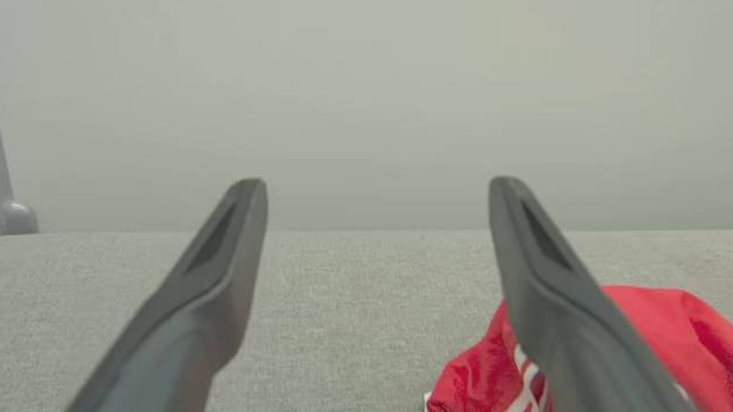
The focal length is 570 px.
- Give me the depth of point (436, 293). (in centimetres) Round it.
- 41 cm, roughly.
- Give the range difference of point (697, 155) relative to point (427, 25). (in centimetres) Round it.
- The gap is 13 cm.
- Is it the case that point (103, 66) lies farther from the camera than point (148, 364)?
- yes
- Is point (306, 409) farther from the camera than point (125, 20), or is it the other way around?
- I'd go with point (125, 20).
